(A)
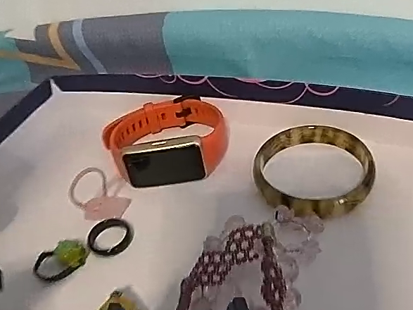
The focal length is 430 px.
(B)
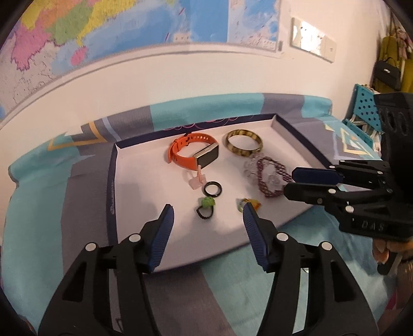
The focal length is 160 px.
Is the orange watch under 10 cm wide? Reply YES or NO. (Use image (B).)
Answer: YES.
